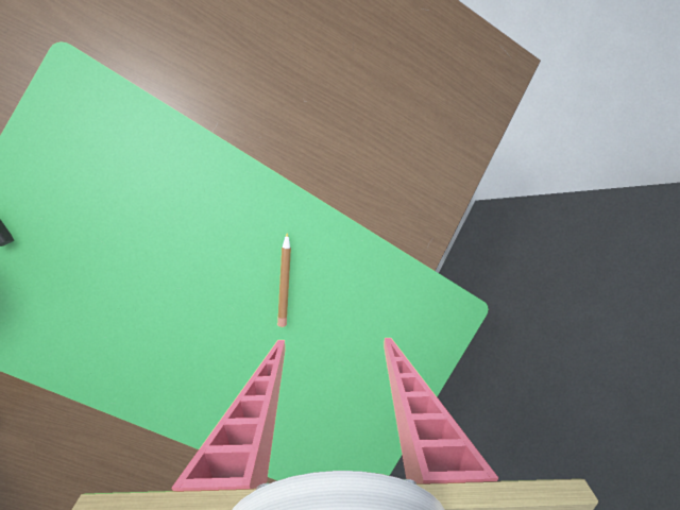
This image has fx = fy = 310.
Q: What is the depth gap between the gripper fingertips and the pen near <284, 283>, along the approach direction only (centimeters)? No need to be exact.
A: ~20 cm
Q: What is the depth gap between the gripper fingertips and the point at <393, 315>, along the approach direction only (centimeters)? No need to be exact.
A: ~21 cm
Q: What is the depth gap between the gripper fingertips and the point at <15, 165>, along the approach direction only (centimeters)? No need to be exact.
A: ~22 cm
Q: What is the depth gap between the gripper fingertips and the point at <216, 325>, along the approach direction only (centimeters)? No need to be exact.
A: ~18 cm
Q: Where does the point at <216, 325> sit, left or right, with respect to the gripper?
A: left
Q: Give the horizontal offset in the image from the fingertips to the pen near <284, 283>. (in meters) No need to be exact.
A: 0.06 m left
